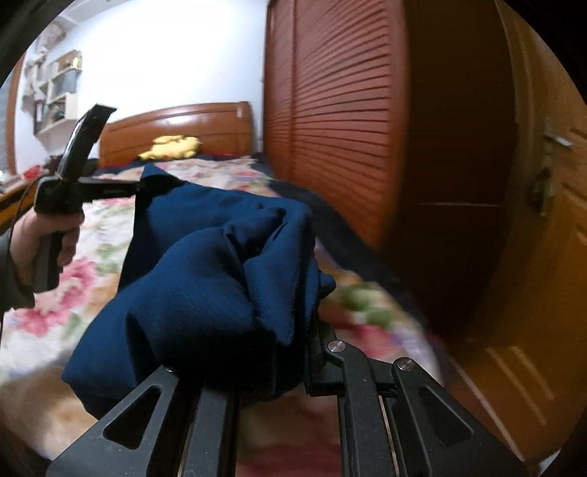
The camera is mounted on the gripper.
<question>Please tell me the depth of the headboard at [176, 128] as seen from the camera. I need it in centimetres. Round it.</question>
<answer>Maybe 161 cm.</answer>
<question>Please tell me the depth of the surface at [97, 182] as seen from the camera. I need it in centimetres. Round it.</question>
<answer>Maybe 16 cm.</answer>
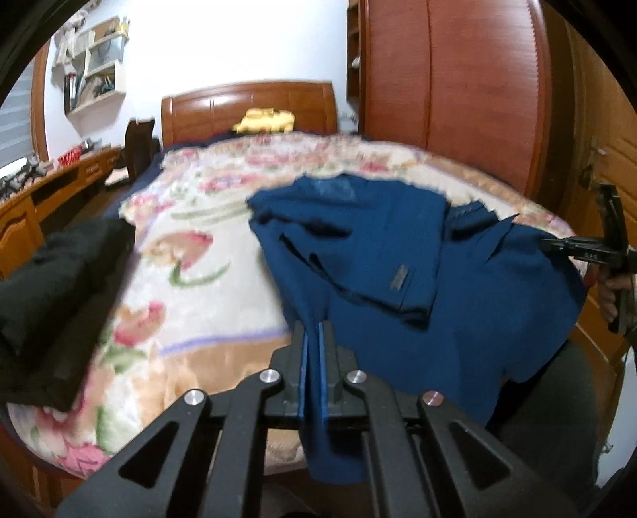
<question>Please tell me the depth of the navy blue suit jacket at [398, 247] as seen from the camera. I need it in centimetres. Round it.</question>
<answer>Maybe 33 cm.</answer>
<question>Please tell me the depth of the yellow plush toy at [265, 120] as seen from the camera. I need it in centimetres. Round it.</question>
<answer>Maybe 155 cm.</answer>
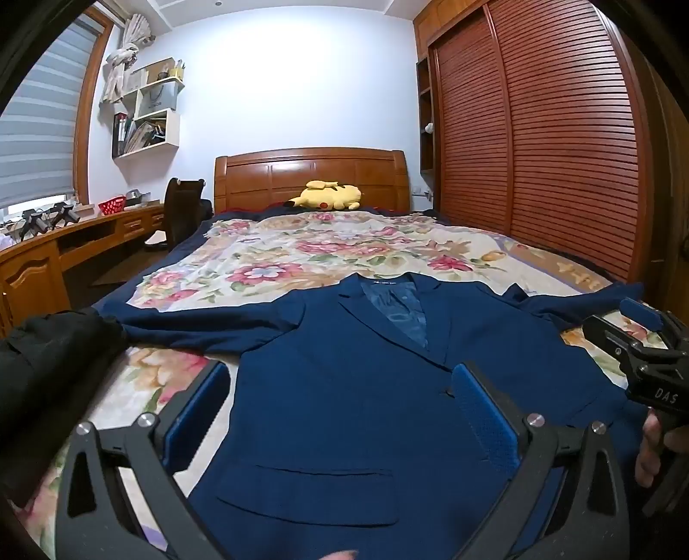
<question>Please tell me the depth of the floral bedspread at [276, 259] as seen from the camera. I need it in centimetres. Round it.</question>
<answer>Maybe 84 cm.</answer>
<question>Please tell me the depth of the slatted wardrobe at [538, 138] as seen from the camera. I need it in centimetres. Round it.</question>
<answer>Maybe 74 cm.</answer>
